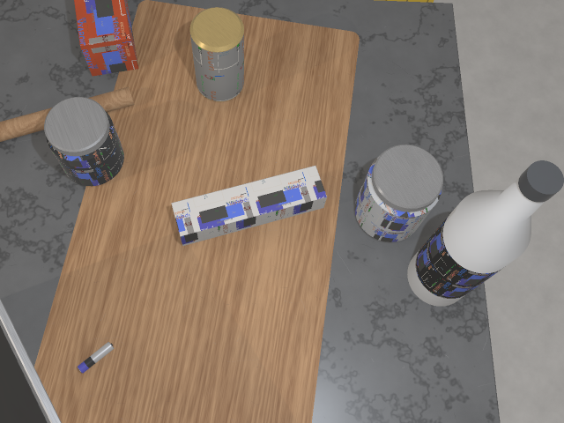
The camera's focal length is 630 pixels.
pixel (434, 246)/pixel (544, 157) farther from lens: Pixel (544, 157)
the jar at (398, 192)/the bottle at (481, 236) farther from lens: The jar
the box at (106, 35)/pixel (451, 11) farther from lens: Pixel (451, 11)
pixel (109, 149)/pixel (8, 414) farther from lens: Pixel (109, 149)
pixel (91, 7) distance from lens: 821 mm
depth to pixel (428, 22): 930 mm
3D dist the bottle at (481, 236) to the box at (106, 35): 530 mm
